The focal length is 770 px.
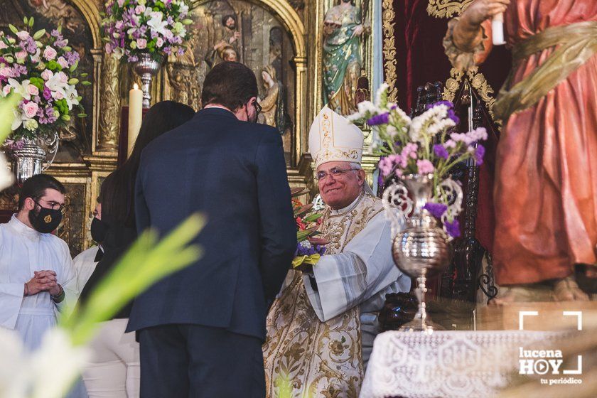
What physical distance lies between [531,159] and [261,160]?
1.24 m

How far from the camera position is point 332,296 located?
12.0ft

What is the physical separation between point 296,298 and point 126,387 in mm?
1189

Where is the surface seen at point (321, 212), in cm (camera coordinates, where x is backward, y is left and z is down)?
(-420, -13, 7)

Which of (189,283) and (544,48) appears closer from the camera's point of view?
(189,283)

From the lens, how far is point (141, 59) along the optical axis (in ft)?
19.6

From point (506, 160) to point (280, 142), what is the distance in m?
1.10

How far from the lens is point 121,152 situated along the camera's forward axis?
13.4 feet

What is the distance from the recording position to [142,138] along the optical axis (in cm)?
307

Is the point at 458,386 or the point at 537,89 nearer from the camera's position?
the point at 458,386

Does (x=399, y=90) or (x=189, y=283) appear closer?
(x=189, y=283)

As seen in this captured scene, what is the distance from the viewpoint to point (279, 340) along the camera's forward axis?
4.04 metres

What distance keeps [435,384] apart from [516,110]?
1418 mm

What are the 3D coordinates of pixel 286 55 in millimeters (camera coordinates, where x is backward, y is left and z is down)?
(-7543, 115, -1413)

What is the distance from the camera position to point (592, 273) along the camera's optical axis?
2988mm

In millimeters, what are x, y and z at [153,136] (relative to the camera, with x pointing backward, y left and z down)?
(-3051, 574, -250)

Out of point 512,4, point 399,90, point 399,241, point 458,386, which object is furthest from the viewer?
point 399,90

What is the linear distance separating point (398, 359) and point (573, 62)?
1542 mm

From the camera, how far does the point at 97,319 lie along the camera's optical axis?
374 mm

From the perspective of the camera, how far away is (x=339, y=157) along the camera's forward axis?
4270 millimetres

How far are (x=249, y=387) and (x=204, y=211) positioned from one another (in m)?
0.59

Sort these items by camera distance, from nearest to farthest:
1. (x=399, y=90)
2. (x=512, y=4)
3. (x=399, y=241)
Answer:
(x=399, y=241)
(x=512, y=4)
(x=399, y=90)

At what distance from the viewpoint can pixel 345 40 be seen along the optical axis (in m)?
6.92
